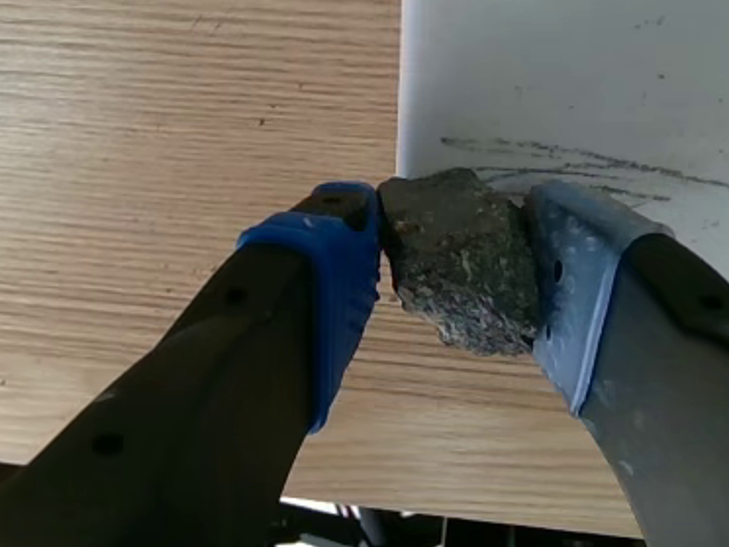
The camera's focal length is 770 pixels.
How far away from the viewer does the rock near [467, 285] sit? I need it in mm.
Roughly 122 mm.
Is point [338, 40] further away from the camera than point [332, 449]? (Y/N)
N.
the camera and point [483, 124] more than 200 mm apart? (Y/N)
N.
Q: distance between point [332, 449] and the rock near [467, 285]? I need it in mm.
Roughly 63 mm.
